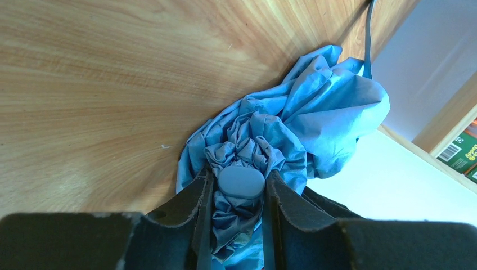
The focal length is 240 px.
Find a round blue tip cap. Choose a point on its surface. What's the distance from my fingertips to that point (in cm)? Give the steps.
Where the fingertips would meet: at (240, 165), depth: about 14.9 cm
Round blue tip cap: at (241, 181), depth: about 11.7 cm
Ahead = object depth - fingertip depth = 11.7 - 14.9 = -3.2 cm
Right of the fingertips: about 0.1 cm
Down from the fingertips: about 0.4 cm
Straight-line distance = sqrt(ahead^2 + right^2 + down^2) = sqrt((-3.2)^2 + 0.1^2 + 0.4^2) = 3.2 cm
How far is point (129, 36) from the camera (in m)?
0.069
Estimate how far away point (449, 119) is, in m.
0.470
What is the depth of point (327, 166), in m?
0.168
